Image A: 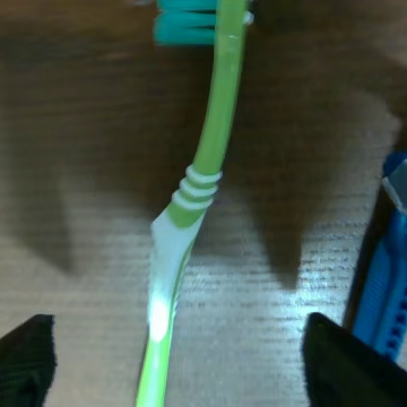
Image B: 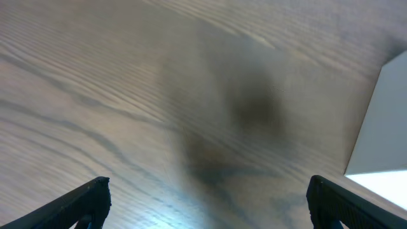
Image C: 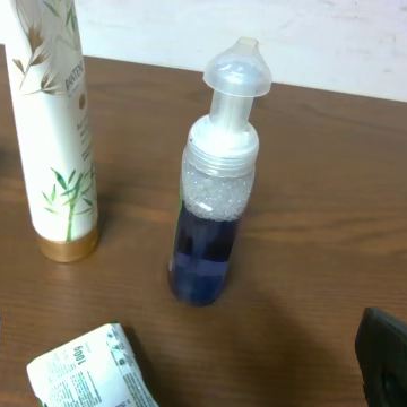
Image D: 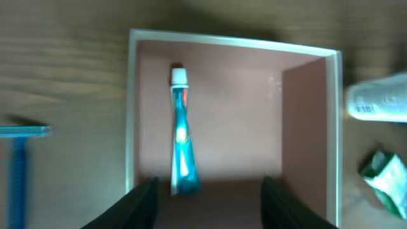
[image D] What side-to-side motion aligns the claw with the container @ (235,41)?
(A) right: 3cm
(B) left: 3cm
A
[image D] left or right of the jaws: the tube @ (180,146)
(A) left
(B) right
A
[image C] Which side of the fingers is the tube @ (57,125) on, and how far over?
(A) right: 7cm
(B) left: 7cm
B
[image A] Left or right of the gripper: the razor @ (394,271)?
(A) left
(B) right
B
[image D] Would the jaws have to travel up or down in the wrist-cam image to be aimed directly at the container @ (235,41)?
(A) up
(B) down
A
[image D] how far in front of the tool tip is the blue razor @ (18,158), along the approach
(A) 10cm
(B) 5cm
A
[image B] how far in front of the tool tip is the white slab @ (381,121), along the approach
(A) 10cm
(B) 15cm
B
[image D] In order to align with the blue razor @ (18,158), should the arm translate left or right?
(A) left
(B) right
A
